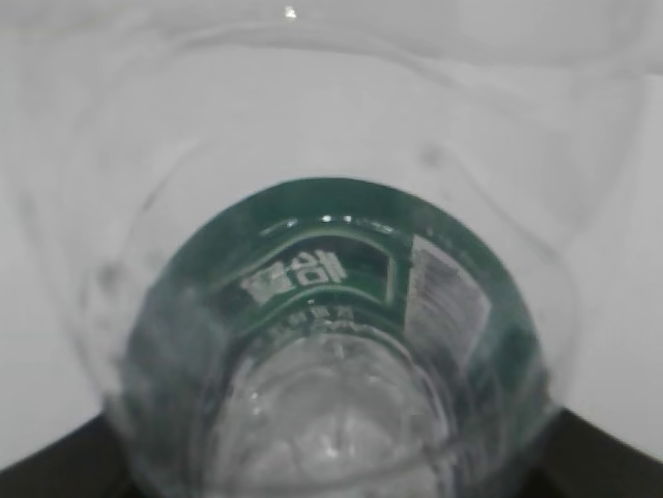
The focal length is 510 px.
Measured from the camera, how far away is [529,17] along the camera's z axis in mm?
347

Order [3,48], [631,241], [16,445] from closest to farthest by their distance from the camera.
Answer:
[16,445], [631,241], [3,48]

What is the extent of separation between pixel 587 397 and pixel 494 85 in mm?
222

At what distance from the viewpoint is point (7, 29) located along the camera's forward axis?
35.7 cm

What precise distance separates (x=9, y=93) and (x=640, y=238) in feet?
1.137

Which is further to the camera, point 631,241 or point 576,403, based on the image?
point 631,241

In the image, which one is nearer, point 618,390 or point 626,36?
point 618,390

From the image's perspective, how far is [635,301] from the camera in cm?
18.6

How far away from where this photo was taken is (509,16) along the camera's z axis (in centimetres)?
34.8

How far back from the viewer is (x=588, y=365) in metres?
0.165

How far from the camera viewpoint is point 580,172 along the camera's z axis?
0.825 feet

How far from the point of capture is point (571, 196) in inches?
9.39

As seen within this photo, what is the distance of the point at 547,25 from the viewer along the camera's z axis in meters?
0.349

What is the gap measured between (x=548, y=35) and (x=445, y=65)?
77mm

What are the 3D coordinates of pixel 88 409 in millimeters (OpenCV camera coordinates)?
(-71, 52, 149)

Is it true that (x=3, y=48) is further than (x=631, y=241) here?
Yes

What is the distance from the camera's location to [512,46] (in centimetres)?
36.3

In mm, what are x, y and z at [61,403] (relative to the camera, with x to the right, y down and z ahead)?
(-80, 51, 151)

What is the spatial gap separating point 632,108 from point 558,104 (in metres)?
0.043

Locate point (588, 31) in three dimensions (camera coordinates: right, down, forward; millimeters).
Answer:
(173, -134, 347)

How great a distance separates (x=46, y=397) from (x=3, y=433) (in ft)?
0.044

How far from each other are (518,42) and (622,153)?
134 mm

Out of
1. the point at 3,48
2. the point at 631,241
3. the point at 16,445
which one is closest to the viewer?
the point at 16,445
